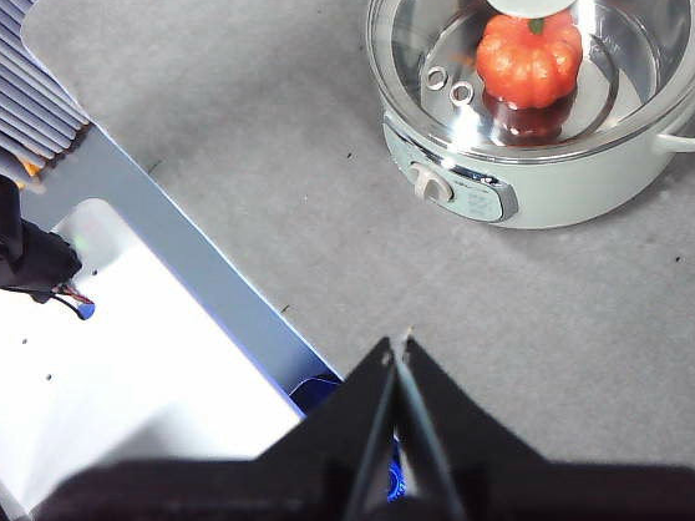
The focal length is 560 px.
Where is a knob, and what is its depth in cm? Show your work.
Location: (432, 187)
Endpoints: (410, 172), (448, 200)
Size in pixels = √((448 - 410)² + (200 - 172)²) = 47 px
Real size ≈ 3.7 cm
Distance = focal length × real size / size in pixels = 560 × 3.7 / 47 = 44.1 cm
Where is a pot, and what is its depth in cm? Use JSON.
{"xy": [554, 166], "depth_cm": 35.5}
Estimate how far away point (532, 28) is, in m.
0.421
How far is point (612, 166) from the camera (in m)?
0.368
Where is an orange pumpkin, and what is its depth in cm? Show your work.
Location: (527, 57)
Endpoints: (476, 65), (581, 57)
Size in pixels = √((581 - 476)² + (65 - 57)²) = 105 px
Real size ≈ 7.9 cm
Distance = focal length × real size / size in pixels = 560 × 7.9 / 105 = 42.1 cm
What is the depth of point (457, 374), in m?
0.453
